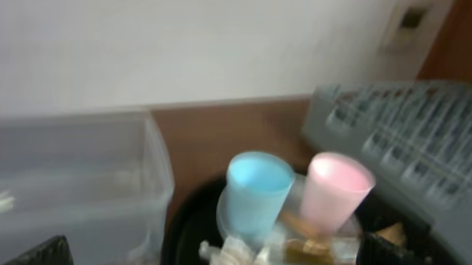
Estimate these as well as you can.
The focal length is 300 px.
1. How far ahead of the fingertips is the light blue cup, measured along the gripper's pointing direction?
256mm.
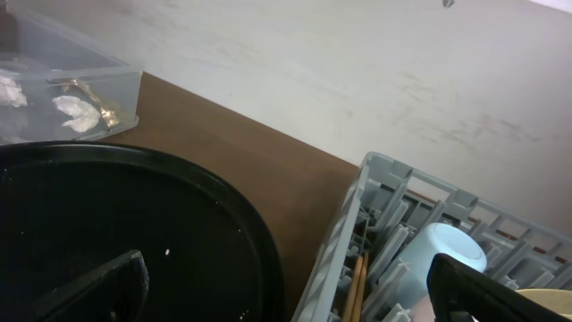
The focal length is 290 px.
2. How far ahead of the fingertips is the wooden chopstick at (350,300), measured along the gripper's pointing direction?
131mm.
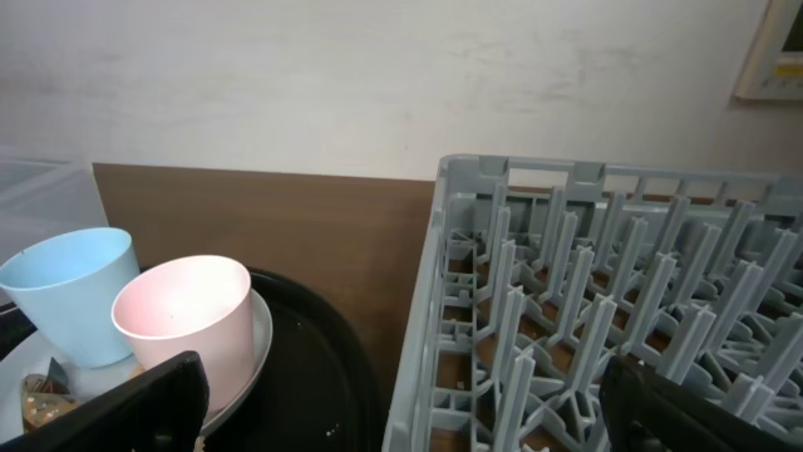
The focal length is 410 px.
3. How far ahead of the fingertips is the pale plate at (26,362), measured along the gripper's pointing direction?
151mm.
